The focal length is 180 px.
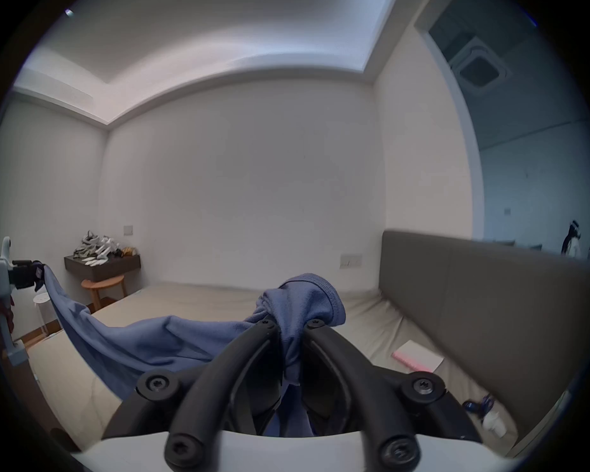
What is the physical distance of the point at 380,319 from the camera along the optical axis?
3.034 ft

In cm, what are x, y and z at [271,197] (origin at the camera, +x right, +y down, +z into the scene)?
(-18.0, -29.1, 134.7)

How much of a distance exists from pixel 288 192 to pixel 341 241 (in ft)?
1.829

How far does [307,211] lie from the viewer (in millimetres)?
1354

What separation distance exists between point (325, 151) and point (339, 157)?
0.400 feet

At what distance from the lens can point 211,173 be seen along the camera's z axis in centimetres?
133.1

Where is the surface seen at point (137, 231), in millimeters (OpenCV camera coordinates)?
(-1596, -48, 1373)

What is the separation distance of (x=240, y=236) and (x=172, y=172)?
0.897 metres

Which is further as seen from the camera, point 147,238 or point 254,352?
point 147,238

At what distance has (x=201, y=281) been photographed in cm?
140.4

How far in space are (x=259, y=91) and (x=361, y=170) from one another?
1.147 m

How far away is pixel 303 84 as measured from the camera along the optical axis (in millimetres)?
1249

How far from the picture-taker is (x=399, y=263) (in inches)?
40.96

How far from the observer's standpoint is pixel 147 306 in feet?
2.965

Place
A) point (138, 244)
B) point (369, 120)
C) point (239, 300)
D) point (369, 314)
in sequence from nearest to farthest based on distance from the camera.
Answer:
point (369, 314) < point (239, 300) < point (369, 120) < point (138, 244)

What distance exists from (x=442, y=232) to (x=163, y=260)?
83.23 inches

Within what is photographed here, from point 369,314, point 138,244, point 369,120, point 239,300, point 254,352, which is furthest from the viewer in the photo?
point 138,244

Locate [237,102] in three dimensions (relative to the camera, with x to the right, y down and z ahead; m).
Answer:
(-0.511, -1.188, 1.268)

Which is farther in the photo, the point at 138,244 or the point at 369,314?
the point at 138,244

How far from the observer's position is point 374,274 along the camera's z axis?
138.8cm

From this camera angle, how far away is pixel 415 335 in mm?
708

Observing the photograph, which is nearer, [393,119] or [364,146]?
[393,119]

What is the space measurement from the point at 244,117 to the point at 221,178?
573 mm
